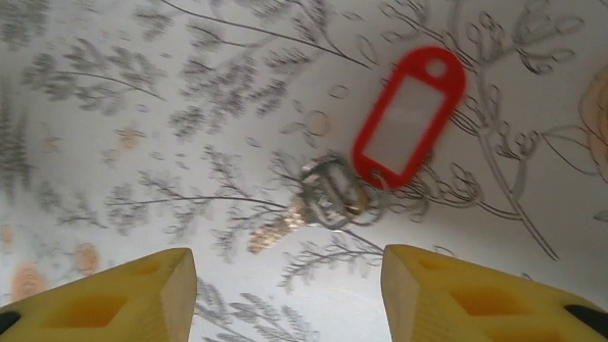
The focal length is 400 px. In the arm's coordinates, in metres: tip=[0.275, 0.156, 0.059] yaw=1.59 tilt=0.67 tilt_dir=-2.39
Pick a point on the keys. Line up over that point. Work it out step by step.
Keys: at (327, 195)
Where the gripper would land: (354, 221)
Gap right in the image ≈ -0.010 m
Gap up in the image ≈ 0.008 m
Image right, in the arm's axes = (cos(yaw), sin(yaw)) = (cos(1.59), sin(1.59)) = (-0.019, 1.000)
Image up, in the arm's axes = (-sin(yaw), cos(yaw)) = (-1.000, -0.019)
Move = gap right * image right + gap up * image up = -0.010 * (-0.019, 1.000) + 0.008 * (-1.000, -0.019) = (-0.008, -0.010) m
Target = tip + move = (0.275, 0.156) + (-0.008, -0.010) = (0.267, 0.146) m
Distance to move = sqrt((-0.008)^2 + (-0.010)^2) = 0.013 m
Lined up before the move (within 0.02 m)? 0.013 < 0.02, so yes
